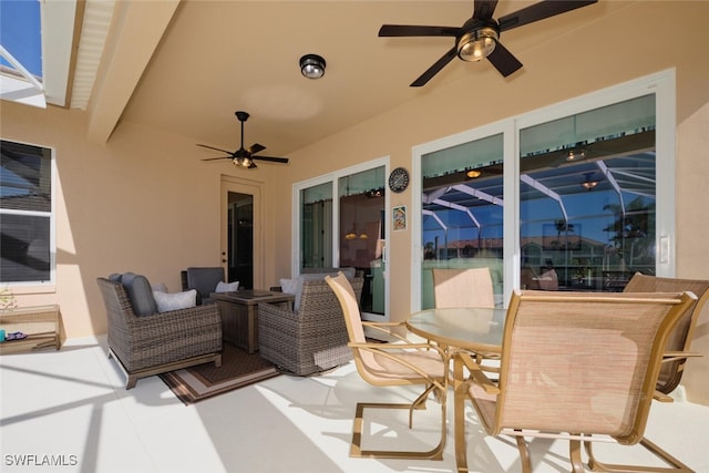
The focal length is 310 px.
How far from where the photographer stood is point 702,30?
2.28 metres

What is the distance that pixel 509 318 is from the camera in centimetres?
106

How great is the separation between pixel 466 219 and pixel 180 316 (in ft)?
10.3

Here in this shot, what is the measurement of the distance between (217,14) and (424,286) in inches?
138

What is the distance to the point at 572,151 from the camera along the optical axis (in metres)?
2.93

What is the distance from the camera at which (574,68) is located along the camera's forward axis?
9.34 ft

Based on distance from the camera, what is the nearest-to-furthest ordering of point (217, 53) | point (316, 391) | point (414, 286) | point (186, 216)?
1. point (316, 391)
2. point (217, 53)
3. point (414, 286)
4. point (186, 216)

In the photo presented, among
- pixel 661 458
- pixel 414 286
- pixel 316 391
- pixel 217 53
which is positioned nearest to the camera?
pixel 661 458

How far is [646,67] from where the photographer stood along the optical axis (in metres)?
2.49

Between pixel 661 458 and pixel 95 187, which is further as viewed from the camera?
pixel 95 187

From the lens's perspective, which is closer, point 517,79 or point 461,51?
point 461,51

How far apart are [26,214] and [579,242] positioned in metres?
6.32

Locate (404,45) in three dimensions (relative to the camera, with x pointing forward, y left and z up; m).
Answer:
(3.00, -0.48, 1.82)

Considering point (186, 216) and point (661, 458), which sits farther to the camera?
point (186, 216)

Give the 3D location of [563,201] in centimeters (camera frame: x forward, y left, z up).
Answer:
(298, -198, 34)

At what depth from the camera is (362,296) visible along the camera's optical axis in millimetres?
4855

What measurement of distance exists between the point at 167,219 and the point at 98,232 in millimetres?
902

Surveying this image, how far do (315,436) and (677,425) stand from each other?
239 cm

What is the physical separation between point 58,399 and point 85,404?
0.31 metres

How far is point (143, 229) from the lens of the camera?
4.83 meters

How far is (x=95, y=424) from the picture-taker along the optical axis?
208cm

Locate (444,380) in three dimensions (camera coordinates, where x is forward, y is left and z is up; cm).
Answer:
(177, -51, -82)

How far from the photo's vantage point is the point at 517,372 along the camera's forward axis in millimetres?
1121
